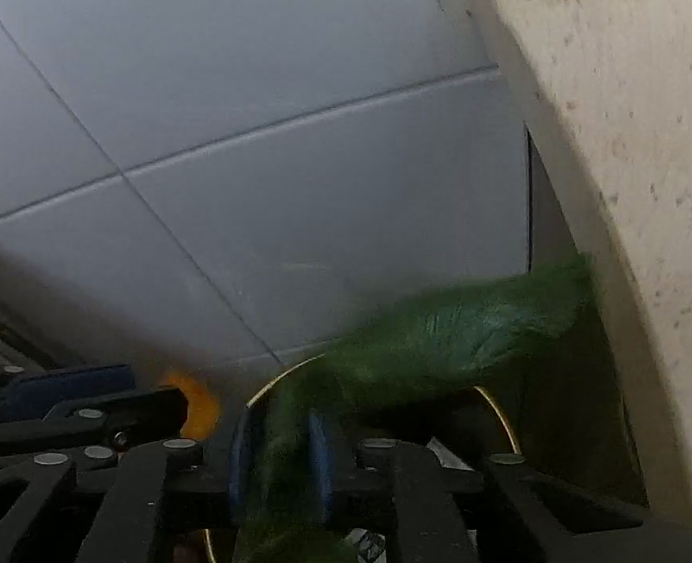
Seen from the camera, the green leaf @ column 455, row 326 lies further off than the surface at column 340, row 485 by about 64 mm.
Seen from the camera, the surface at column 667, row 42 lies further off than the surface at column 430, row 518 by about 87 mm.
Seen from the camera, the surface at column 424, row 183 lies further off than the surface at column 537, row 562 by about 282 mm.
From the camera's viewpoint, the closer of the surface at column 624, row 115 and the surface at column 66, row 214 is the surface at column 624, row 115.
The estimated distance from the green leaf @ column 455, row 326 to the surface at column 537, row 562 is 93 mm.
A straight line from the surface at column 624, row 115 to the surface at column 340, row 485 would be 129 mm long.
